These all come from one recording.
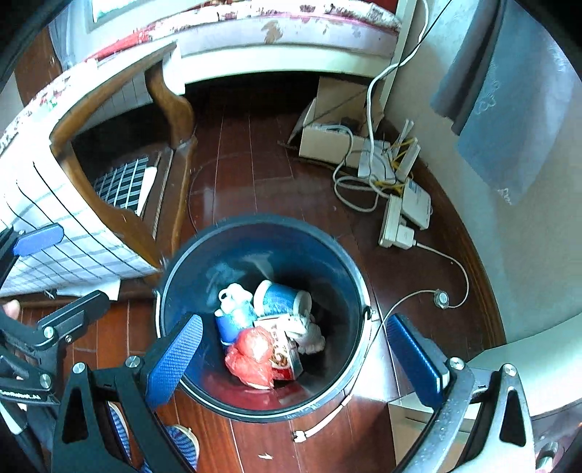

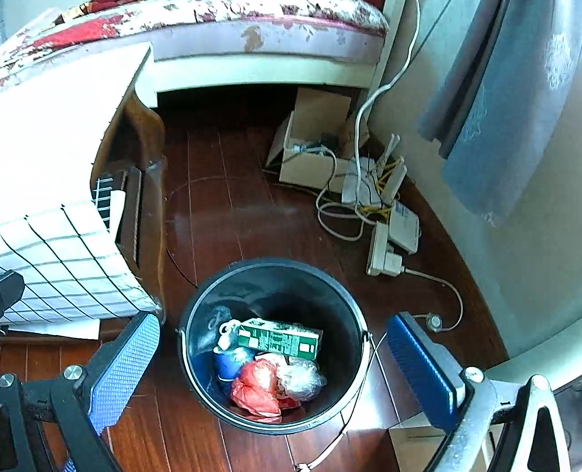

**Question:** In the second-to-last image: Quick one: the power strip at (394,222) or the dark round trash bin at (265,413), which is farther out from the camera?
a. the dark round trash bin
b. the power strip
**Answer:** b. the power strip

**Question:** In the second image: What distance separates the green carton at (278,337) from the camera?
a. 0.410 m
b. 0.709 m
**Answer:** a. 0.410 m

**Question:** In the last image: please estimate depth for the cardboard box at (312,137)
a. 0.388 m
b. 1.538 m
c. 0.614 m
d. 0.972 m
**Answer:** d. 0.972 m

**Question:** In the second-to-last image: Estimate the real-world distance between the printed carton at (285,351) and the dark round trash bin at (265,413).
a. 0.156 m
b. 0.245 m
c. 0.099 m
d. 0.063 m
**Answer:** a. 0.156 m

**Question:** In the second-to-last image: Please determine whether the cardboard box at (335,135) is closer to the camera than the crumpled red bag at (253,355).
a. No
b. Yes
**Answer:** a. No

